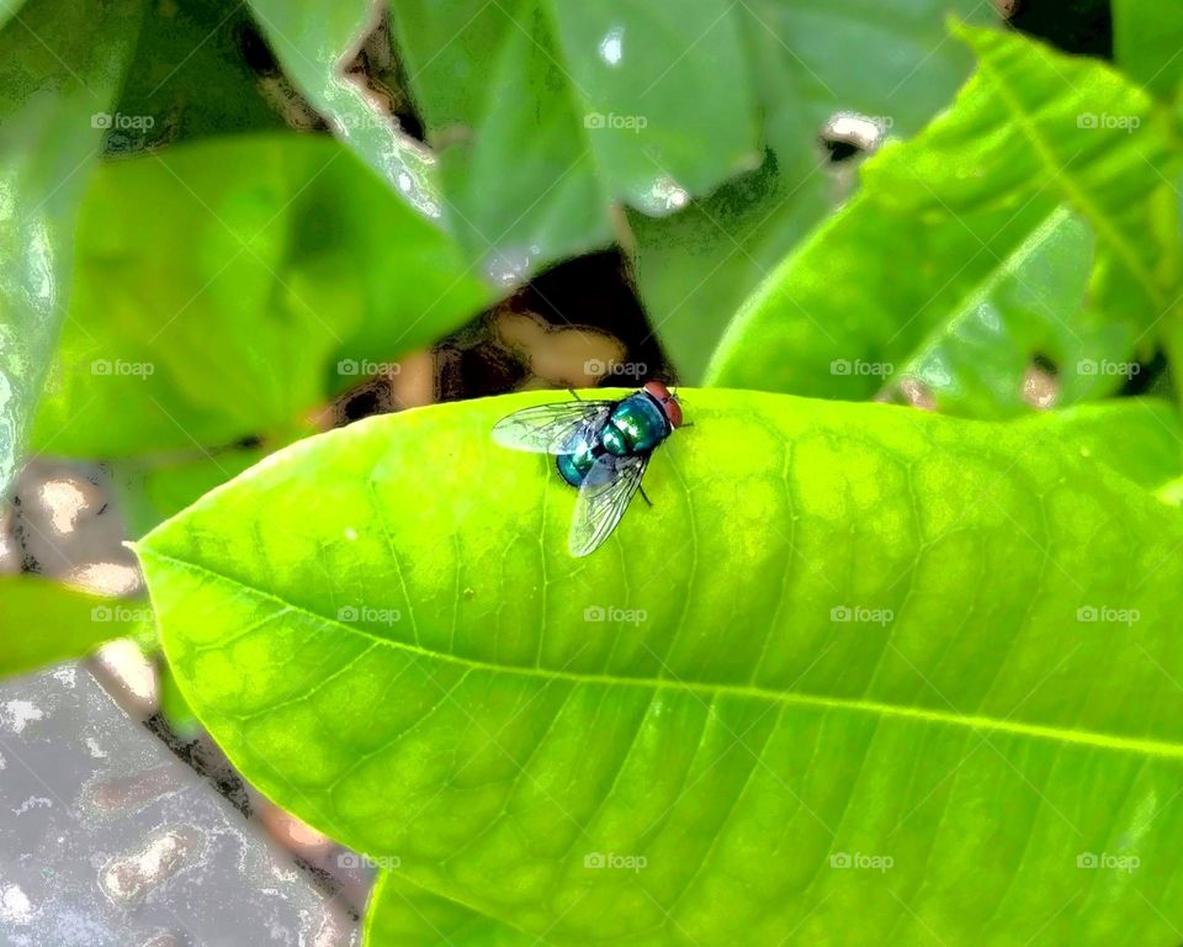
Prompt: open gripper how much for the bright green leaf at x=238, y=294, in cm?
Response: 2.7

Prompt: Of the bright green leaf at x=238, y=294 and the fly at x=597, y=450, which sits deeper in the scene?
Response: bright green leaf

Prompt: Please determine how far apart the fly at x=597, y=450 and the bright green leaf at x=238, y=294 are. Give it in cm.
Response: 4.9

